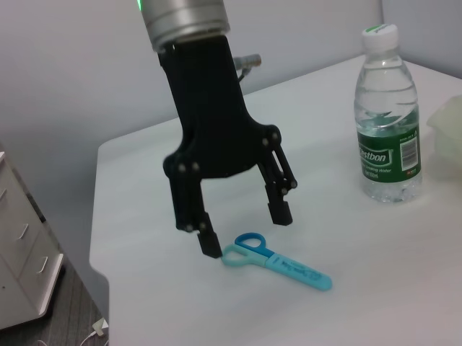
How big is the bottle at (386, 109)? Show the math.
Real size ≈ 17.9 cm
Edge pixels: (378, 26), (395, 201)
Size in pixels = √((395 − 378)² + (201 − 26)²) = 176 px
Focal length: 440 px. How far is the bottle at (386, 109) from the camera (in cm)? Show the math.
Depth = focal length × real size / size in pixels = 440 × 17.9 / 176 = 44.7 cm
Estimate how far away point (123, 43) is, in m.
0.81
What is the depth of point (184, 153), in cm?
31.5
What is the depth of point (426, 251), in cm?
39.7
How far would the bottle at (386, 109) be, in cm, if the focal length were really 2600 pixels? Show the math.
Depth = focal length × real size / size in pixels = 2600 × 17.9 / 176 = 264.4 cm
